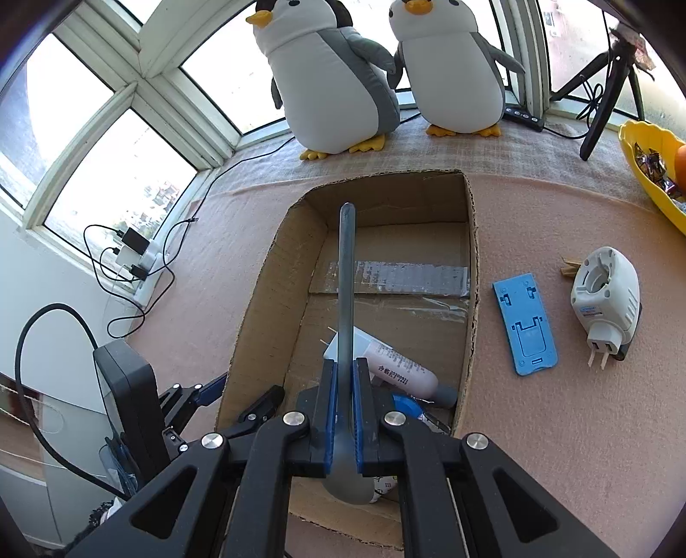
Point (x=185, y=162) appears at a camera distance of fifty-seven centimetres.
The distance from the camera to point (x=124, y=346) is thirteen centimetres.
As the crow flies, point (x=312, y=465) to point (x=480, y=188) is twenty-eight centimetres.
